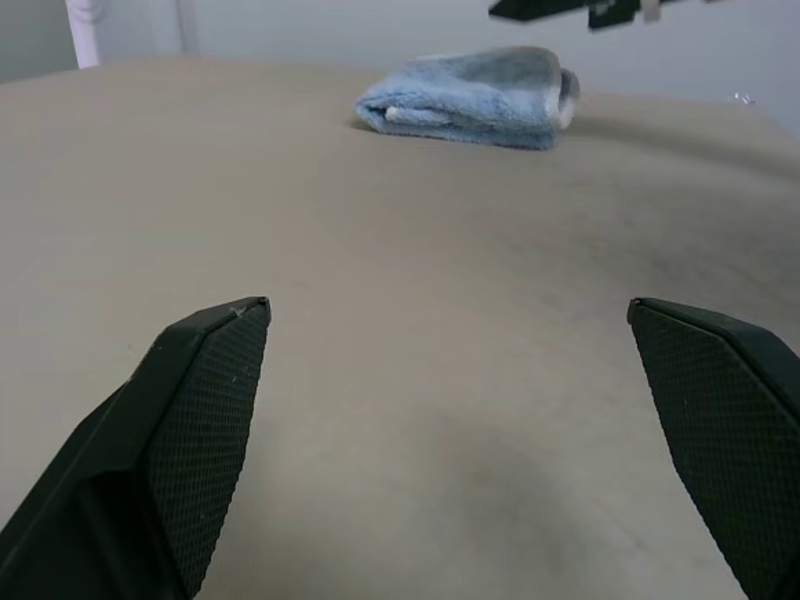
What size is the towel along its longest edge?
16 cm
